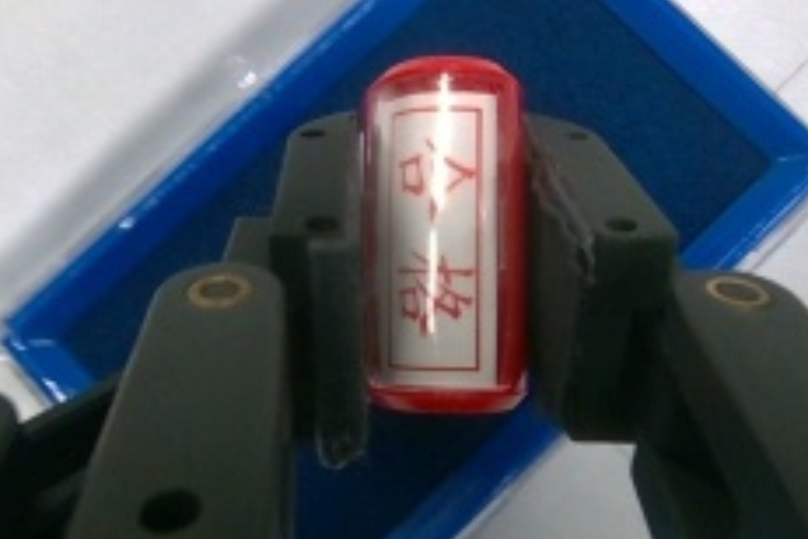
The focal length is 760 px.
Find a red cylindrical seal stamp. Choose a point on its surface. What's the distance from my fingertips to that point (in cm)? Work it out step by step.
Where the fingertips would meet: at (418, 219), depth ≈ 10.8 cm
Red cylindrical seal stamp: at (442, 243), depth ≈ 10.1 cm
Forward = object depth - fingertip depth = 10.1 - 10.8 = -0.7 cm
Right of the fingertips ≈ 0.3 cm
Down from the fingertips ≈ 0.3 cm
Straight-line distance = √(forward² + right² + down²) = √((-0.7)² + 0.3² + 0.3²) = 0.8 cm
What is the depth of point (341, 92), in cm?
14.1
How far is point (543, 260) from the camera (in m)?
0.097
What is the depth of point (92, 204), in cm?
15.5
